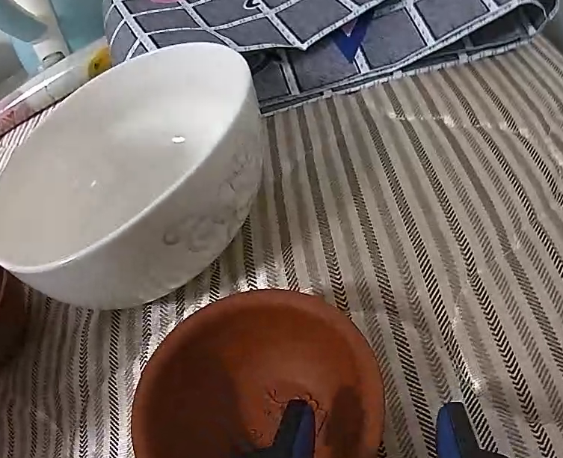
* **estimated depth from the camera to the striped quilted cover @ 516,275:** 14.6 centimeters.
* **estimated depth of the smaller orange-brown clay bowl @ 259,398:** 13.5 centimeters.
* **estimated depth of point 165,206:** 13.1 centimeters.
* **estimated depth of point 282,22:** 25.9 centimeters.
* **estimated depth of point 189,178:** 13.3 centimeters.
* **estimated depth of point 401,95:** 22.6 centimeters.
